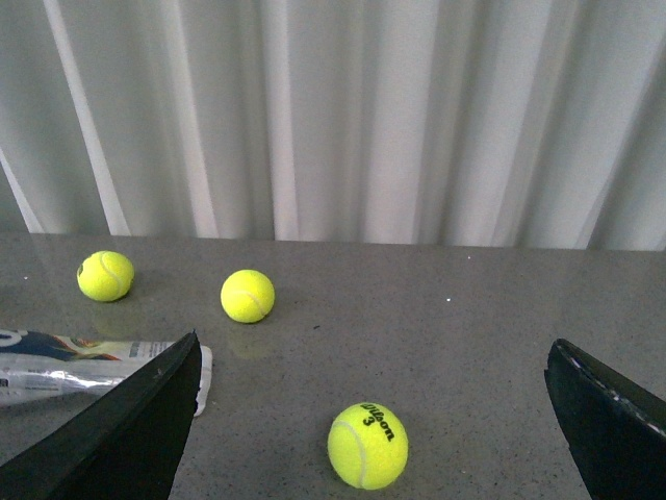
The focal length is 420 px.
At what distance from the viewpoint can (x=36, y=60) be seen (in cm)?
59.5

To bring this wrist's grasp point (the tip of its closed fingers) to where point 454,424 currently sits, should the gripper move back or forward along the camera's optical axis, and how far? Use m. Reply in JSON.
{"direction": "forward", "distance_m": 0.307}

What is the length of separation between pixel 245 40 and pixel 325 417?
0.507m

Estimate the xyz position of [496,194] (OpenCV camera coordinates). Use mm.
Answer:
(267, -99, 675)

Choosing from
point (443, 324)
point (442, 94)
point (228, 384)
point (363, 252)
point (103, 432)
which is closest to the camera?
point (103, 432)

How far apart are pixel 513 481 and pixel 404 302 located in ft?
0.859

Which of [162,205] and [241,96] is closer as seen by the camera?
[241,96]

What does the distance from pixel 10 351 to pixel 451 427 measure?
419mm

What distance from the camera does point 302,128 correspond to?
0.615m

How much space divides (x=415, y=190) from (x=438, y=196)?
0.057m

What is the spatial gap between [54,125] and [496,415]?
0.749 m

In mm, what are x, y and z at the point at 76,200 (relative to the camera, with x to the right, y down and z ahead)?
(-456, -97, 728)

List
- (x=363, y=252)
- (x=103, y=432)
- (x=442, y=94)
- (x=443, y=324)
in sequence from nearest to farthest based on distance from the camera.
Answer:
(x=103, y=432) → (x=443, y=324) → (x=442, y=94) → (x=363, y=252)

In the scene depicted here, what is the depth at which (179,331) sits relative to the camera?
51.6cm

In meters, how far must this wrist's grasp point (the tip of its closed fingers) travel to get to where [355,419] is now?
0.256

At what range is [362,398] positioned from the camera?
43.3 centimetres

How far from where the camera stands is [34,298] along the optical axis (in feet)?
1.869

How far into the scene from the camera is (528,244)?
0.748m

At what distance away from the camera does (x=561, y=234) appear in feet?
2.368

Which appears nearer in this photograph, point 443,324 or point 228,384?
point 228,384

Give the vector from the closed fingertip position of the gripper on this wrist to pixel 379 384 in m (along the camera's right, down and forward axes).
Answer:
(0.042, 0.118, 0.348)

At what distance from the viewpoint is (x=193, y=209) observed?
28.14 inches

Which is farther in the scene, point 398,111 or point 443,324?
point 398,111

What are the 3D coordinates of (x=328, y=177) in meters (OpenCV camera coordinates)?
(-0.009, -0.126, 0.674)

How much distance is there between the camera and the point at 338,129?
2.092 feet

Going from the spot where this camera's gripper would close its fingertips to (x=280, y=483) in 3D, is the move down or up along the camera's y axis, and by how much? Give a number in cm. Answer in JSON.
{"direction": "down", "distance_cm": 17.4}

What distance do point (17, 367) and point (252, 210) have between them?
422 millimetres
